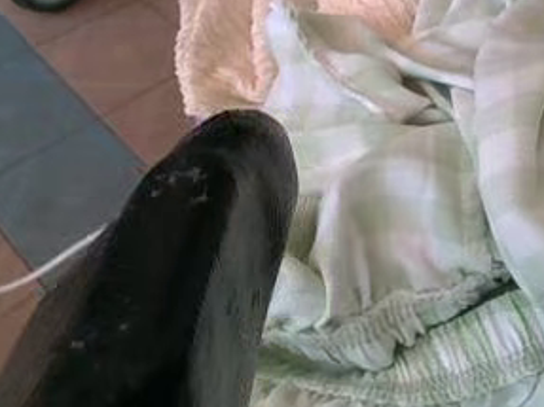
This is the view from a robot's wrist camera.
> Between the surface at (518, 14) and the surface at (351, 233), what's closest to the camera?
The surface at (351, 233).
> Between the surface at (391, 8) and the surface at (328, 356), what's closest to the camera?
The surface at (328, 356).
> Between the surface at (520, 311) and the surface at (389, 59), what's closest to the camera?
The surface at (520, 311).
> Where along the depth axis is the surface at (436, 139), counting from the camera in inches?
9 in.
